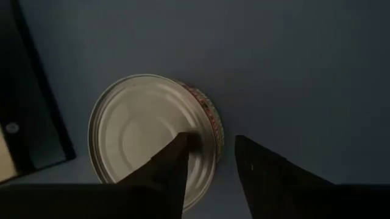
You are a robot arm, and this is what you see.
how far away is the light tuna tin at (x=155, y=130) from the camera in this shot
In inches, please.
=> about 5 inches
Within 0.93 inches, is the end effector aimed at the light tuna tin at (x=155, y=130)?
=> no
